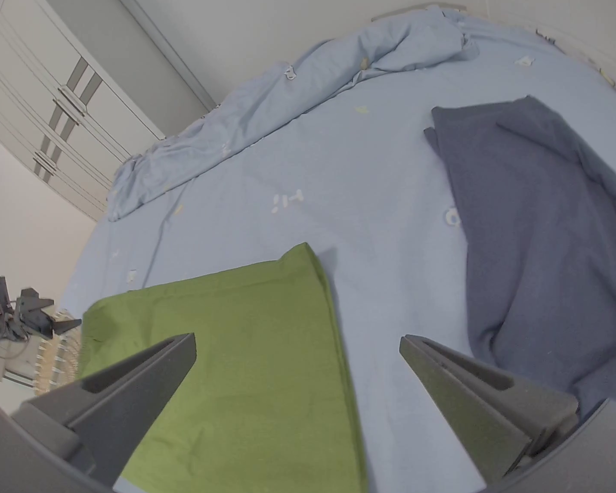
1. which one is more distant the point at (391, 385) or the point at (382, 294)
The point at (382, 294)
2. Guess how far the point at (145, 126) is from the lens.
0.930 m
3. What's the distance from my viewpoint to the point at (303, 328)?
0.200 m
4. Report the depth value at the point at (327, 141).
0.346 m
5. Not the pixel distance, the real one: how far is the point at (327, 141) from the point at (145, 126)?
1.183 m
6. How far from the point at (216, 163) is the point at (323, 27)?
1.137 m
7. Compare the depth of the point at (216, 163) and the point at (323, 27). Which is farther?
The point at (323, 27)
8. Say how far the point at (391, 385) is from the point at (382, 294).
0.075 m
